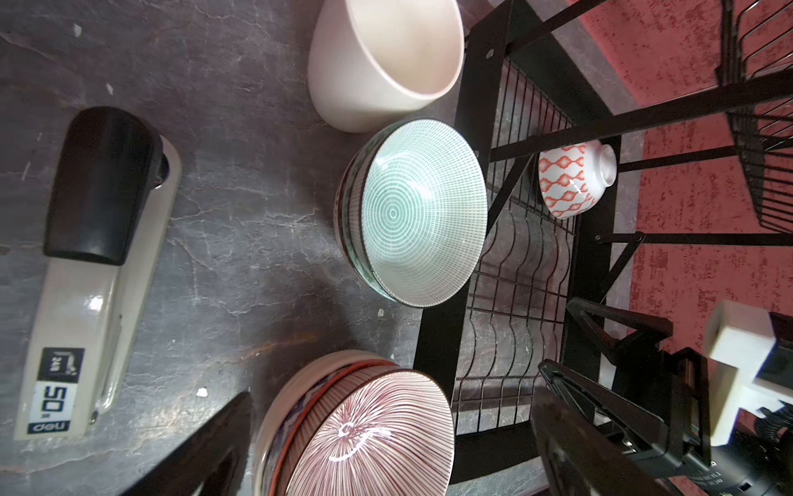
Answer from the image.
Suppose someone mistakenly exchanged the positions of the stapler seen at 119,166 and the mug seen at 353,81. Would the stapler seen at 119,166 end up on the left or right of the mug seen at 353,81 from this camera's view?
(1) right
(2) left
(1)
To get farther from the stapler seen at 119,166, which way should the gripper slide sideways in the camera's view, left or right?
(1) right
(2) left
(1)
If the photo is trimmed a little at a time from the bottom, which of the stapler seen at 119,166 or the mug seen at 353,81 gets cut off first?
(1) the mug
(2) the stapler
(2)
